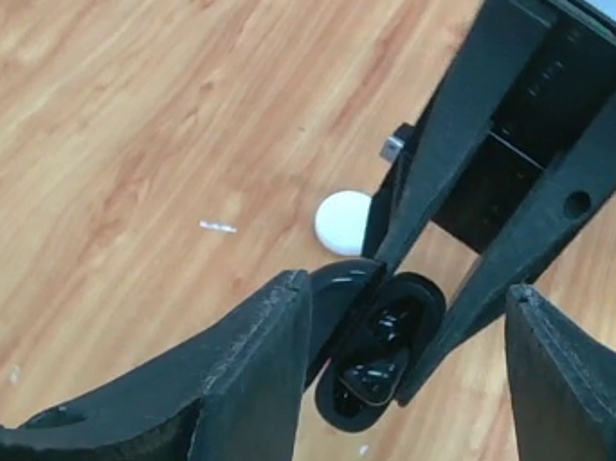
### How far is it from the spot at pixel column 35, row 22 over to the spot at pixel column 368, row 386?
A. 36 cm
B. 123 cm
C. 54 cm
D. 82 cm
C

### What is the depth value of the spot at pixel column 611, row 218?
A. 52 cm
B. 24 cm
A

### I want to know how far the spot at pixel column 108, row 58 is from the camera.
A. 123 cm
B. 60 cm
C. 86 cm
B

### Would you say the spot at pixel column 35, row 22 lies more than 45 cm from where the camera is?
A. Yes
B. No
A

